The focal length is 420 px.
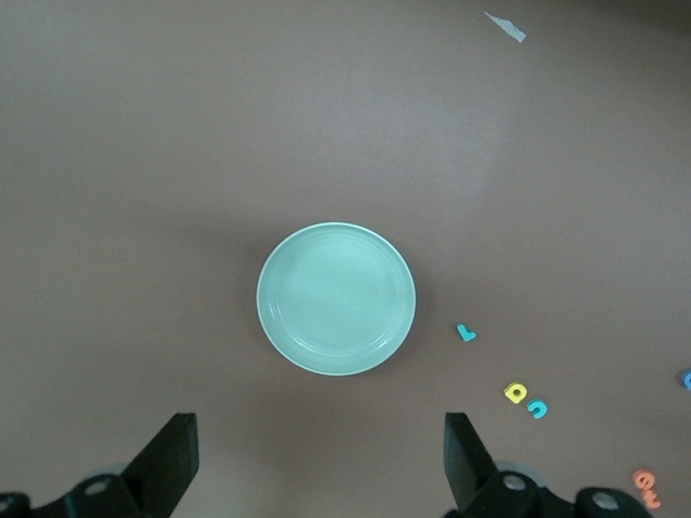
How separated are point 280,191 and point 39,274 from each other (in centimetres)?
34.4

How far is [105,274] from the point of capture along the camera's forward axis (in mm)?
550

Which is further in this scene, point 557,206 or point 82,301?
point 82,301

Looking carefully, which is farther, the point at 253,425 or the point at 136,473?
the point at 253,425

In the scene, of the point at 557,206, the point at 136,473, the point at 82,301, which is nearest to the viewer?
the point at 136,473

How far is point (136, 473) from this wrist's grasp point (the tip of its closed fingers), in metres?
0.07

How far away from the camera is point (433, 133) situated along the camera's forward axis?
19.92 inches

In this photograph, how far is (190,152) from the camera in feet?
1.70

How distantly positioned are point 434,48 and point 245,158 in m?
0.26

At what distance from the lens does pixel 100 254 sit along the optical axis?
21.46 inches

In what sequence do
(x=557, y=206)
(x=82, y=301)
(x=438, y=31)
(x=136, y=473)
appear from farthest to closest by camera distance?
1. (x=82, y=301)
2. (x=557, y=206)
3. (x=438, y=31)
4. (x=136, y=473)

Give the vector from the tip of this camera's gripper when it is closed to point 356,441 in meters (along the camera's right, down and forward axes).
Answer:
(0.022, 0.188, 0.422)

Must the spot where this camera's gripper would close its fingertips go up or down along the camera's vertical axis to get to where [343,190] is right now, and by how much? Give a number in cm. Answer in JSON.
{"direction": "up", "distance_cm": 15.3}

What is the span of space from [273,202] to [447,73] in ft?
0.85

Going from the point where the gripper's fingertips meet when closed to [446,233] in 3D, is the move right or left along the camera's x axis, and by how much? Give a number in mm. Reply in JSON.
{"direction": "right", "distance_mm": 134}

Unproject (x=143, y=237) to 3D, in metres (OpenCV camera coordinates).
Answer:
(-0.267, -0.033, 0.540)

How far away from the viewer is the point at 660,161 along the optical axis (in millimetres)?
505

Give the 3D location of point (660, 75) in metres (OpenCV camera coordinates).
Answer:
(0.365, -0.221, 0.486)

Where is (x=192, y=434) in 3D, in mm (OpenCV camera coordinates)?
(-54, 59, 145)

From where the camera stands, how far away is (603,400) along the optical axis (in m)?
0.56

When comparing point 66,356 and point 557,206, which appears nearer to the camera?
point 557,206

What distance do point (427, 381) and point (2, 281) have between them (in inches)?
23.05

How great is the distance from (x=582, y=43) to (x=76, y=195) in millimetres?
645

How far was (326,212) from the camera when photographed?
52.7 cm

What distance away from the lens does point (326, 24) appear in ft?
1.59

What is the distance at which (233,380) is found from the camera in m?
0.57

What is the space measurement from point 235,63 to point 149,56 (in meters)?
0.10
